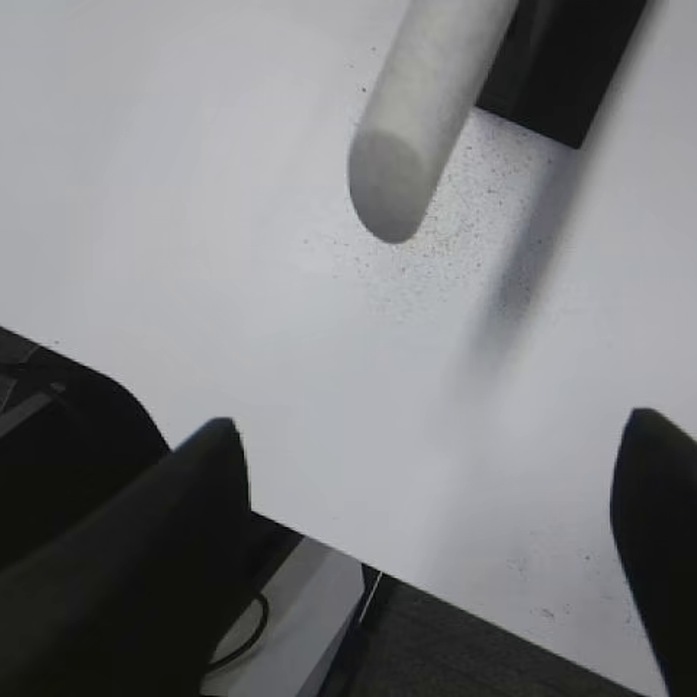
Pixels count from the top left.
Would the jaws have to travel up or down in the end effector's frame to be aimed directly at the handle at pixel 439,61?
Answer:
Up.
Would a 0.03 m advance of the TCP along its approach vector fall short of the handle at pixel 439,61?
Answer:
Yes.
